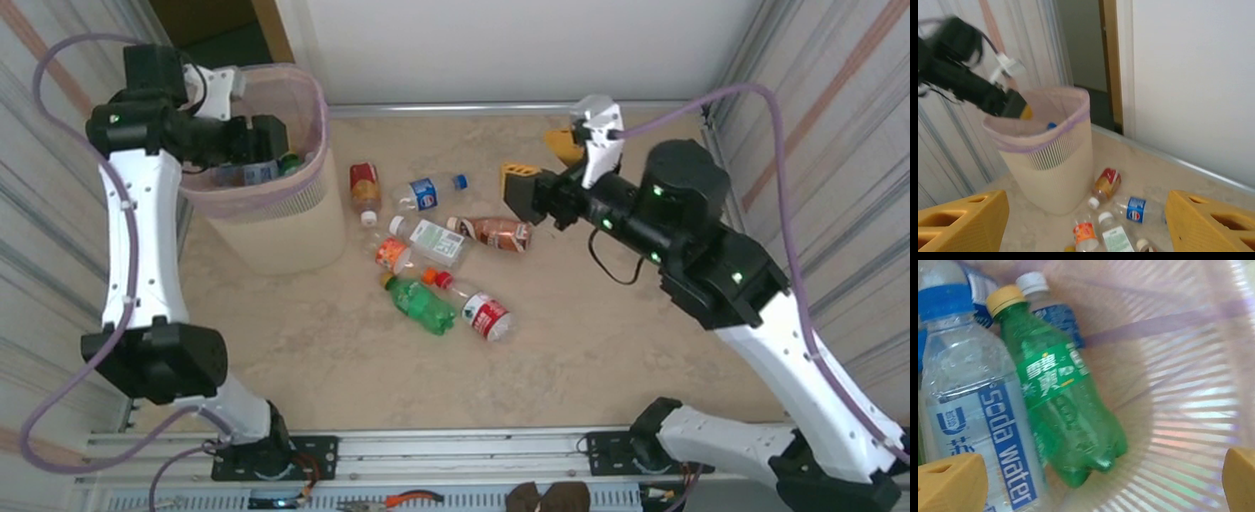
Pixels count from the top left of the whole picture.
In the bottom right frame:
Q1. State whether the green bottle seen at (1057, 399) appears left or right of the gripper.
A1. left

Q2. Would a 17 centimetres advance of the TCP along its approach vector fall short of the green bottle seen at (1057, 399)?
A2. No.

